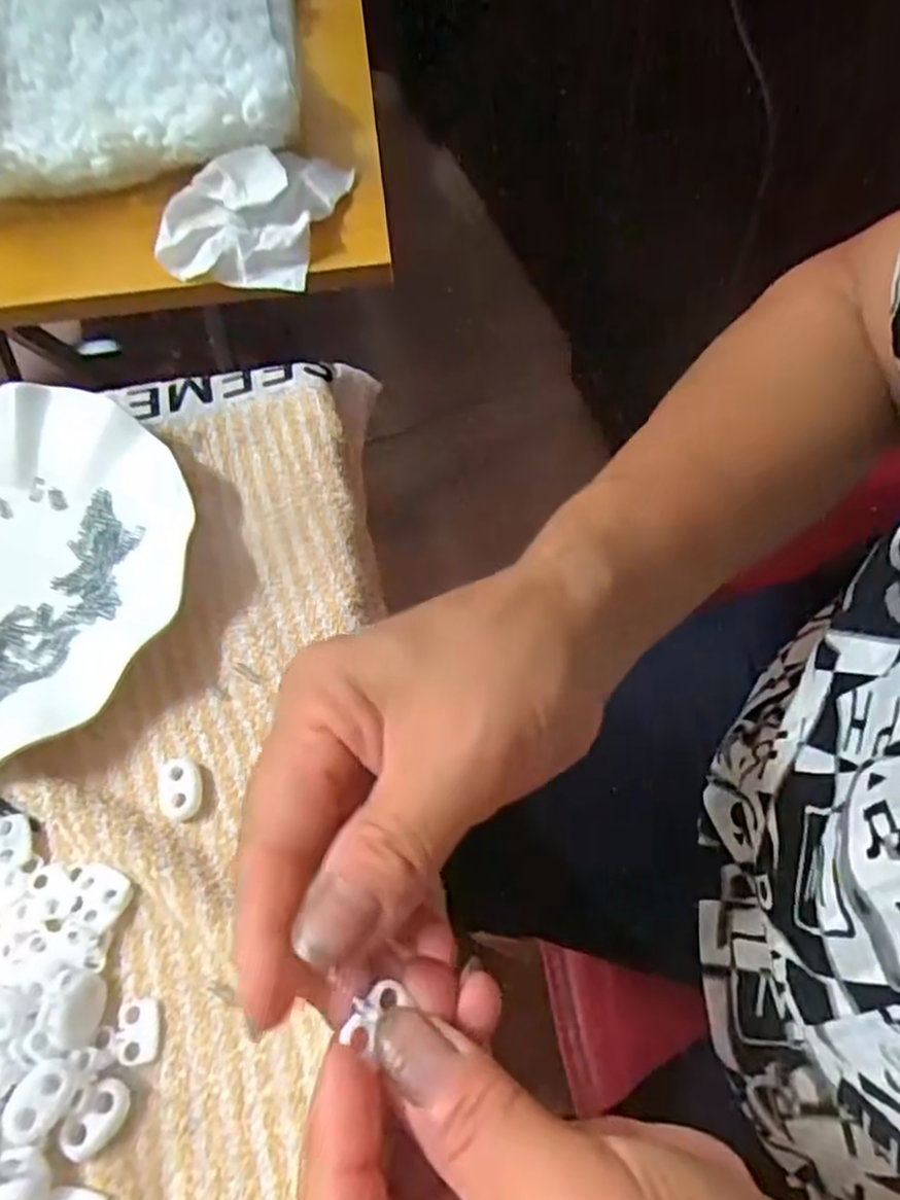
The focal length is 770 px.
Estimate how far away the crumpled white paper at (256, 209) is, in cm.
43.5
